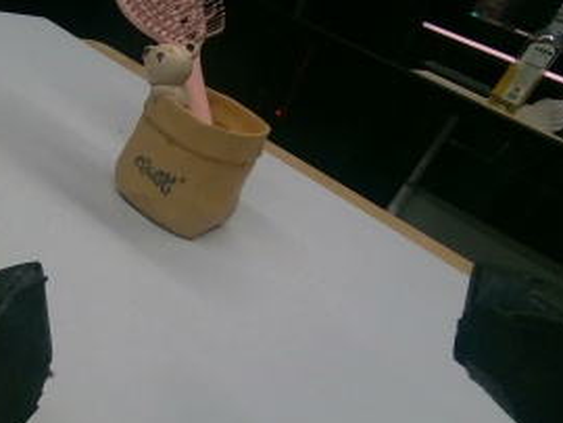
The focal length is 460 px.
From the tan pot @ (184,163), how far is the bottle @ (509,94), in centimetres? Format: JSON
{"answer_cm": 117.7}
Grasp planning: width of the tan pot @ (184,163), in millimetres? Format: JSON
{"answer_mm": 74}
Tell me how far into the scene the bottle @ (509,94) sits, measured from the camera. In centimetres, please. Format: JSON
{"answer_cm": 111.3}
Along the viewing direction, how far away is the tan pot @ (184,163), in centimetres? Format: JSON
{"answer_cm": 26.6}
